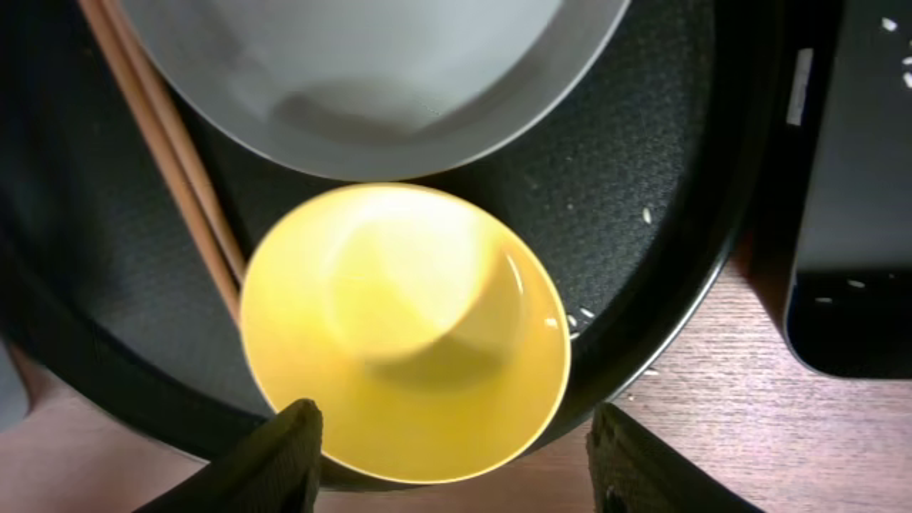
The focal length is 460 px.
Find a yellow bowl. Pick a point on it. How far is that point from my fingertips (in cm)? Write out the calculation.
Where the fingertips would meet: at (451, 425), depth ≈ 9.5 cm
Yellow bowl: at (403, 325), depth ≈ 21.0 cm
Forward = object depth - fingertip depth = 21.0 - 9.5 = 11.5 cm
Right of the fingertips ≈ -2.2 cm
Down from the fingertips ≈ -0.3 cm
Distance = sqrt(forward^2 + right^2 + down^2) = sqrt(11.5^2 + (-2.2)^2 + (-0.3)^2) = 11.7 cm
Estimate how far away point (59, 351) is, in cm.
23.4
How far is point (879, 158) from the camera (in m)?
0.166
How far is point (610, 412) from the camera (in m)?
0.086
